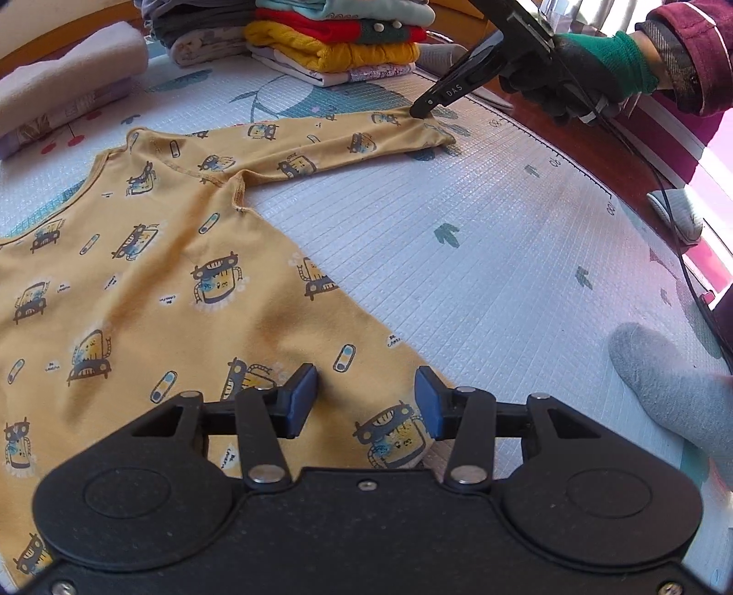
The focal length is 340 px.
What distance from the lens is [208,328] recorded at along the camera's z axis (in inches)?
6.48

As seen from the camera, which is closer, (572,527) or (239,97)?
(572,527)

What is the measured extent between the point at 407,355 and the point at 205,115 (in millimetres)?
327

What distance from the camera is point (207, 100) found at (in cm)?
32.4

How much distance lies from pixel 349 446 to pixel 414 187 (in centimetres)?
21.7

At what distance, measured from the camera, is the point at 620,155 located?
1.858ft

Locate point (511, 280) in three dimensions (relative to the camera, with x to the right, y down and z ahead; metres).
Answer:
(0.106, -0.011, 0.239)

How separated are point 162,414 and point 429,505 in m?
0.07

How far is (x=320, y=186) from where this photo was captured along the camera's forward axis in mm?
257

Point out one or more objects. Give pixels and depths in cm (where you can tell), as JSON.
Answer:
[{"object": "green cuff", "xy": [627, 67]}, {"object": "padded play mat", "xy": [481, 238], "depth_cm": 25.9}, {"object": "maroon sleeve", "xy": [707, 57]}]

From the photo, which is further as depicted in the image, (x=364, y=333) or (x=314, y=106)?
(x=314, y=106)

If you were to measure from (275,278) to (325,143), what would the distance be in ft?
0.52

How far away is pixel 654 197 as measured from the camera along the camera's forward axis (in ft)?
1.39

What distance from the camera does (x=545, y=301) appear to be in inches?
9.22

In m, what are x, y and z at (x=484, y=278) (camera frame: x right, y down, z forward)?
(0.082, -0.012, 0.235)

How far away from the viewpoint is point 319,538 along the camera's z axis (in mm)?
44

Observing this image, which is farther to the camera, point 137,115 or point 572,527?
point 137,115

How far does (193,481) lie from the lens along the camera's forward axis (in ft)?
0.17
